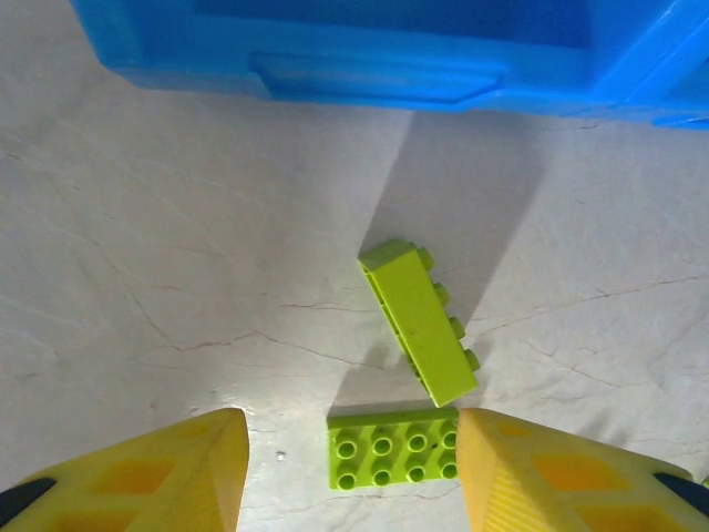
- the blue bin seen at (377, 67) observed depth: 4.9 inches
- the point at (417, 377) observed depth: 7.8 inches
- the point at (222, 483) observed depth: 3.0 inches
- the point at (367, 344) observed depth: 7.8 inches
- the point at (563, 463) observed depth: 2.8 inches
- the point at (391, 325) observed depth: 7.5 inches
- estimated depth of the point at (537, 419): 8.6 inches
